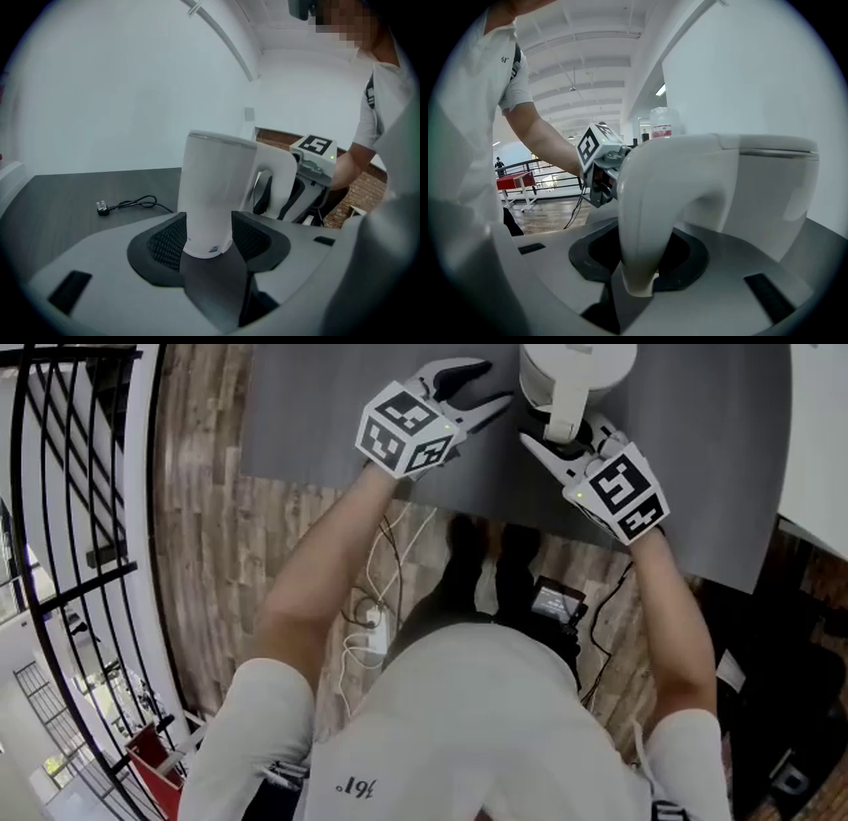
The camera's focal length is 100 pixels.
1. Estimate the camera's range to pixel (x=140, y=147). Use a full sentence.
The estimated depth of pixel (x=140, y=147) from the camera is 51.0 centimeters.
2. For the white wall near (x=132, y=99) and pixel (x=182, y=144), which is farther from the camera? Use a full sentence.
Between the white wall near (x=132, y=99) and pixel (x=182, y=144), the greater distance from the camera belongs to pixel (x=182, y=144).
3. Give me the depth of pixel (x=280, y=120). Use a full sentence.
The camera sees pixel (x=280, y=120) at a depth of 116.8 centimeters.
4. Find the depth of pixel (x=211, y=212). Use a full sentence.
Relative to the camera, pixel (x=211, y=212) sits at a depth of 14.7 centimeters.
